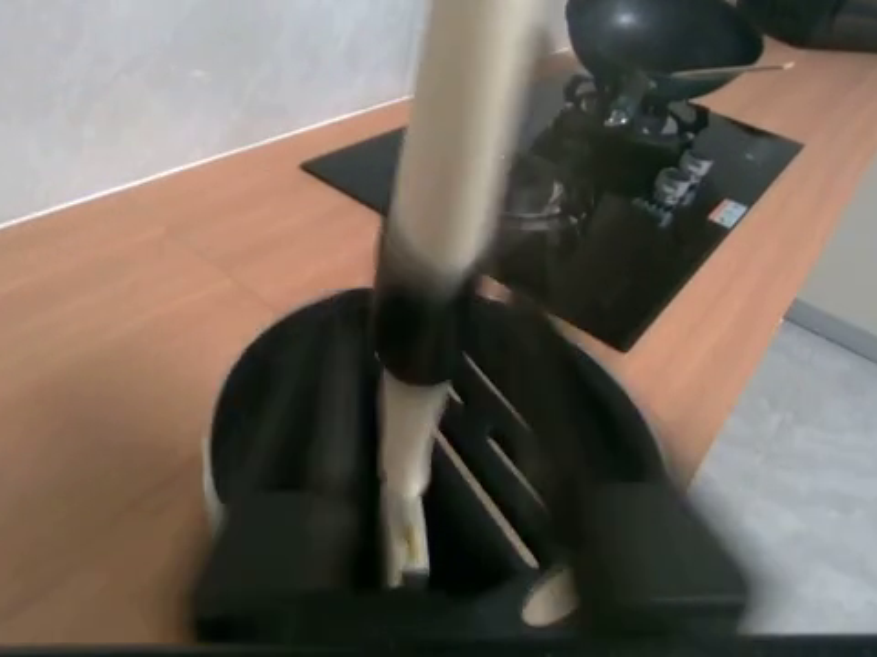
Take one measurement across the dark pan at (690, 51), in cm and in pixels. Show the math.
Physical span ≈ 25.9 cm
Edges: (574, 51), (760, 51)
Apparent span = 760 − 574 = 186 px
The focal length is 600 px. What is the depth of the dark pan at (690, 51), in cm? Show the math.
Distance = focal length × physical span ÷ apparent span = 600 × 25.9 ÷ 186 = 83.5 cm
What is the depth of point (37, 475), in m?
0.37
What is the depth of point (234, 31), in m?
0.64
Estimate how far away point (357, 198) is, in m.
0.66
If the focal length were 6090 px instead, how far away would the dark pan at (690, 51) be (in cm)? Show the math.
Distance = focal length × physical span ÷ apparent span = 6090 × 25.9 ÷ 186 = 848.0 cm
